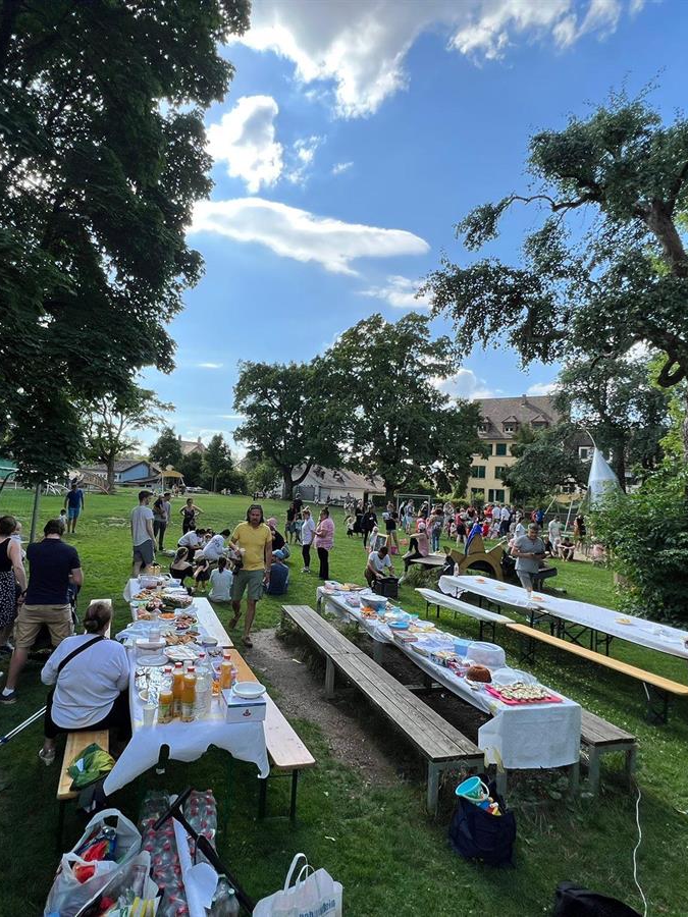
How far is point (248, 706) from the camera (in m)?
3.801
